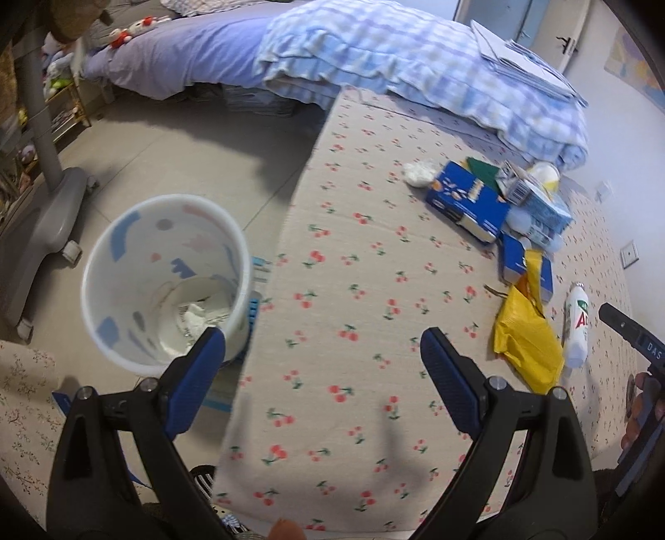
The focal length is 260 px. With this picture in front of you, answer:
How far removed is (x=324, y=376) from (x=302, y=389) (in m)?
0.018

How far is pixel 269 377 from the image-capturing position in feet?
0.537

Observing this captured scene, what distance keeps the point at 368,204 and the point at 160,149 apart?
33.18 inches

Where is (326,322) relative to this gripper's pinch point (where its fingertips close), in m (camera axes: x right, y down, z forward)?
(0.004, 0.011, 0.058)

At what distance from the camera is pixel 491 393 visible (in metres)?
0.061

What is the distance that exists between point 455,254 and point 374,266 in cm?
9.2

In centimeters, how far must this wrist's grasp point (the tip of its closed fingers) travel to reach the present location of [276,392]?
7.1

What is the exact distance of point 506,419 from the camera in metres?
0.049

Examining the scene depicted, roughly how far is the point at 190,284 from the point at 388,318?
0.316 metres

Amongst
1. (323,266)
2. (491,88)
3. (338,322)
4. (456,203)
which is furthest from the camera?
(491,88)

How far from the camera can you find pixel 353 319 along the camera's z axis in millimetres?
192

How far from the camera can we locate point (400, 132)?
1.077ft

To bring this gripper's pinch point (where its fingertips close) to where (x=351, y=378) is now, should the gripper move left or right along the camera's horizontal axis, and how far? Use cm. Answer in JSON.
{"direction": "right", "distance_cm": 2.1}

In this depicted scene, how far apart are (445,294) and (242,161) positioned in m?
0.683

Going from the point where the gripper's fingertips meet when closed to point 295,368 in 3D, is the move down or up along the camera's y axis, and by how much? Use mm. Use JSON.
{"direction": "down", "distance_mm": 41}

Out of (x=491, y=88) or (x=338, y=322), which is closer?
(x=338, y=322)

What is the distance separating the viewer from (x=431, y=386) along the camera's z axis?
17.0cm

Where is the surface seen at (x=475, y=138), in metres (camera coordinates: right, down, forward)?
(0.275, -0.221, 0.362)

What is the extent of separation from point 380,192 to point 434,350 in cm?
19.9

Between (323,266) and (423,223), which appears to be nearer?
(323,266)

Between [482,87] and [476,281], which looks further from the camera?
[482,87]

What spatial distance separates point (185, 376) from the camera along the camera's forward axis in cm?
7.2

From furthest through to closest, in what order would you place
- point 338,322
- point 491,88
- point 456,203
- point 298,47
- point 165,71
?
1. point 165,71
2. point 298,47
3. point 491,88
4. point 456,203
5. point 338,322

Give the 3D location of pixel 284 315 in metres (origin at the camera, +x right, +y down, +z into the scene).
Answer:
(-0.028, 0.040, 0.187)

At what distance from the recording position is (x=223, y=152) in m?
0.713

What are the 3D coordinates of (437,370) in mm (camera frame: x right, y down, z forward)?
(47, 44, 90)

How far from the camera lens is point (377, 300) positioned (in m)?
0.202
